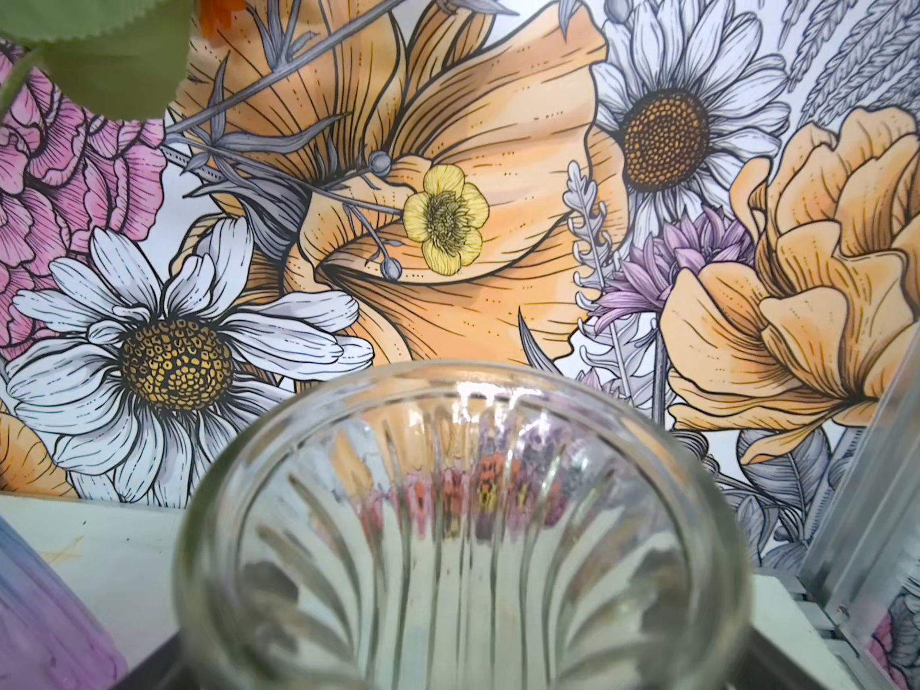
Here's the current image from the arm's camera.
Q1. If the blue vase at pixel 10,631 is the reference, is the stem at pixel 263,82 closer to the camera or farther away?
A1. farther

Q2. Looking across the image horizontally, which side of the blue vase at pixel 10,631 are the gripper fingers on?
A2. right

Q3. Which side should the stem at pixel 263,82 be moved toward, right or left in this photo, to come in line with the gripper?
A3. right

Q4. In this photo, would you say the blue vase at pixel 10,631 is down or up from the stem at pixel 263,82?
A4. down

